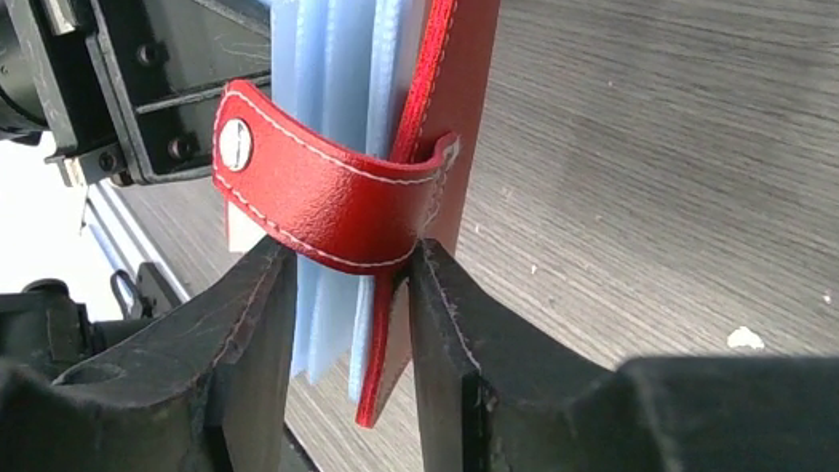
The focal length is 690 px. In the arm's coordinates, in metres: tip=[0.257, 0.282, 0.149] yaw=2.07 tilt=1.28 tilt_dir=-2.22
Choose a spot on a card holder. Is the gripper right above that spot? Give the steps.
Card holder: at (349, 205)
Spot straight below the gripper: (682, 263)
Offset right in the picture ≈ 0.027 m, ignoring height (the point only appears left of the landing spot because of the viewpoint)
Offset up in the picture ≈ 0.004 m
Picture right, in the arm's axes = (cos(yaw), sin(yaw)) = (cos(2.07), sin(2.07)) = (-0.479, 0.878)
Picture up, in the arm's axes = (-sin(yaw), cos(yaw)) = (-0.878, -0.479)
Move = offset right · picture right + offset up · picture up = 0.027 · (-0.479, 0.878) + 0.004 · (-0.878, -0.479) = (-0.016, 0.022) m
Target = tip + move = (0.257, 0.282) + (-0.016, 0.022) = (0.241, 0.304) m
Length of the move = √((-0.016)² + 0.022²) = 0.027 m
Lined up (within 0.02 m)? 0.027 ≥ 0.02, so no
